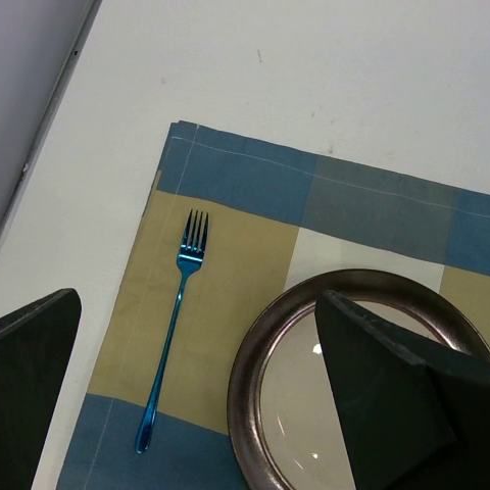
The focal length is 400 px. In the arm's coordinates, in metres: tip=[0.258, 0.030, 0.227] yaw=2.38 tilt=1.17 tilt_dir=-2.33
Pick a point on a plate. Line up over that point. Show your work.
Plate: at (283, 423)
Spot straight below the gripper: (207, 338)
Gap right in the picture ≈ 0.063 m
Gap up in the picture ≈ -0.069 m
Picture right, in the arm's axes = (cos(yaw), sin(yaw)) = (cos(2.38), sin(2.38)) = (-0.724, 0.690)
Picture up, in the arm's axes = (-sin(yaw), cos(yaw)) = (-0.690, -0.724)
Move = gap right × picture right + gap up × picture up = 0.063 × (-0.724, 0.690) + (-0.069) × (-0.690, -0.724) = (0.002, 0.093) m
Goal = tip + move = (0.258, 0.030) + (0.002, 0.093) = (0.260, 0.123) m
Length of the move = √(0.002² + 0.093²) = 0.093 m
Lined up before moving (within 0.02 m)? 0.093 ≥ 0.02, so no
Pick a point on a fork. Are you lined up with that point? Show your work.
Fork: at (194, 240)
Spot straight below the gripper: (207, 338)
Gap right in the picture ≈ -0.013 m
Gap up in the picture ≈ 0.089 m
Picture right, in the arm's axes = (cos(yaw), sin(yaw)) = (cos(2.38), sin(2.38)) = (-0.724, 0.690)
Picture up, in the arm's axes = (-sin(yaw), cos(yaw)) = (-0.690, -0.724)
Move = gap right × picture right + gap up × picture up = -0.013 × (-0.724, 0.690) + 0.089 × (-0.690, -0.724) = (-0.052, -0.073) m
Goal = tip + move = (0.258, 0.030) + (-0.052, -0.073) = (0.206, -0.043) m
Length of the move = √((-0.052)² + (-0.073)²) = 0.090 m
Lined up (within 0.02 m)? 0.090 ≥ 0.02, so no
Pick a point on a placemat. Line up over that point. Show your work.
Placemat: at (296, 214)
Spot straight below the gripper: (207, 338)
Gap right in the picture ≈ 0.084 m
Gap up in the picture ≈ 0.115 m
Picture right, in the arm's axes = (cos(yaw), sin(yaw)) = (cos(2.38), sin(2.38)) = (-0.724, 0.690)
Picture up, in the arm's axes = (-sin(yaw), cos(yaw)) = (-0.690, -0.724)
Move = gap right × picture right + gap up × picture up = 0.084 × (-0.724, 0.690) + 0.115 × (-0.690, -0.724) = (-0.140, -0.025) m
Goal = tip + move = (0.258, 0.030) + (-0.140, -0.025) = (0.118, 0.005) m
Length of the move = √((-0.140)² + (-0.025)²) = 0.142 m
Lined up before moving (within 0.02 m)? 0.142 ≥ 0.02, so no
